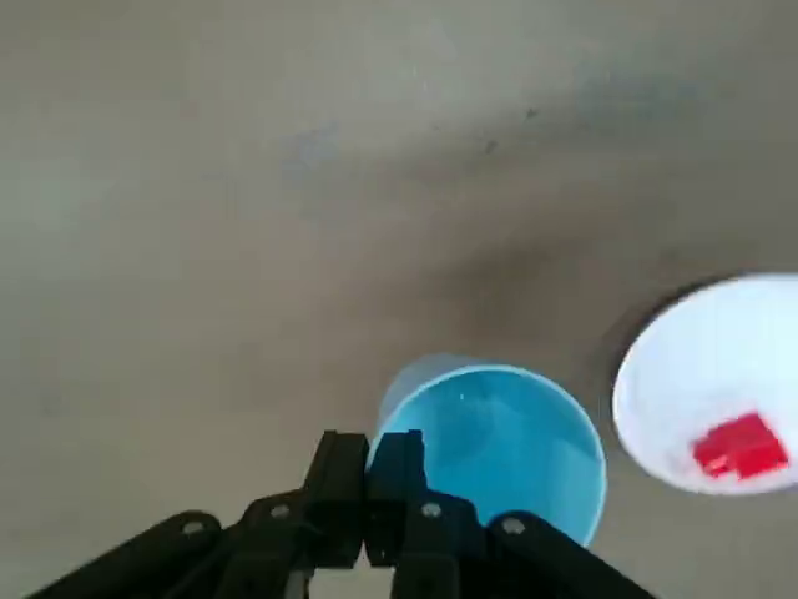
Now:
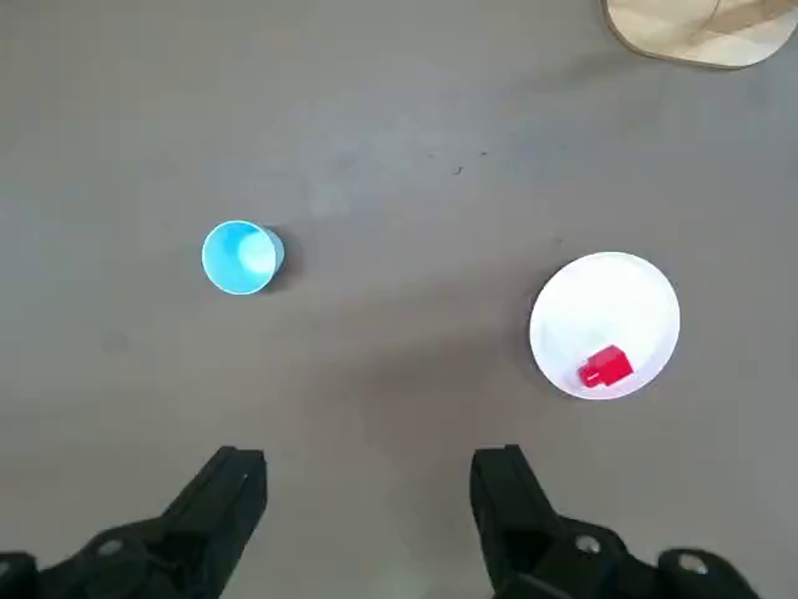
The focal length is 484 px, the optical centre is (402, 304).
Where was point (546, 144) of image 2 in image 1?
[651, 81]
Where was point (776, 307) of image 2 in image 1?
out of view
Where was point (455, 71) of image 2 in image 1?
out of view
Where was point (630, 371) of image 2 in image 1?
[782, 459]
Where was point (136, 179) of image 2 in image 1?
[7, 201]
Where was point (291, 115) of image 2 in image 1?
[197, 79]
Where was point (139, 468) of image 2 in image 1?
[117, 539]
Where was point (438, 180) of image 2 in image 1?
[451, 166]
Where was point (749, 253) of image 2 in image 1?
out of view
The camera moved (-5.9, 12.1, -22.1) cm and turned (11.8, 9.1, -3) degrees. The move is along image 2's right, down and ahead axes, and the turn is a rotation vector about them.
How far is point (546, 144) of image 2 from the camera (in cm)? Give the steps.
Match in image 1: (651, 81)
Lens distortion: small
With the camera's turn undone = (651, 81) rotated by (-11.8, -9.1, 3) degrees = (555, 212)
Shift in y = 212 - 144 = 68 px
Pixels from centre = 212 - 304 = -92 px
Depth = (focal length * move down - pixels from centre * move ahead) / shift = (484 * 12.1 - (-92) * (-22.1)) / 68 = (5856.4 - 2033.2) / 68 = 3823.2 / 68 = 56.2 cm
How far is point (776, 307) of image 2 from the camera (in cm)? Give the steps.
Match in image 1: out of view, so can't triangulate
Depth by eye ≈ 59.8 cm
